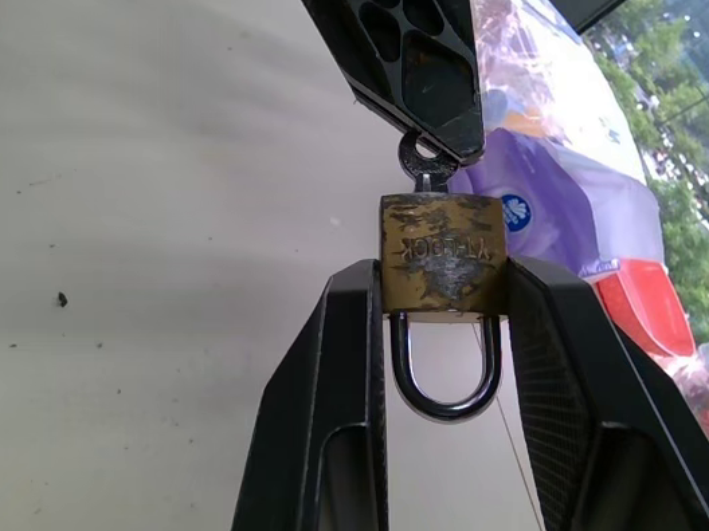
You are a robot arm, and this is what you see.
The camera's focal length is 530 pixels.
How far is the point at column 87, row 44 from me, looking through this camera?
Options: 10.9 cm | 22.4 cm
22.4 cm
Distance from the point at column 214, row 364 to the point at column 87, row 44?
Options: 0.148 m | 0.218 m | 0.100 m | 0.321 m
0.148 m
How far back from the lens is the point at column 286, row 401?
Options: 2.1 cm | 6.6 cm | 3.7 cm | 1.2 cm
6.6 cm
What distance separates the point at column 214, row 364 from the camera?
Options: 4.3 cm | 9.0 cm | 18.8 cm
18.8 cm
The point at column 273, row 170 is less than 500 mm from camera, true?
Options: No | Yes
Yes
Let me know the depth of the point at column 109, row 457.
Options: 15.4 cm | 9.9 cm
15.4 cm
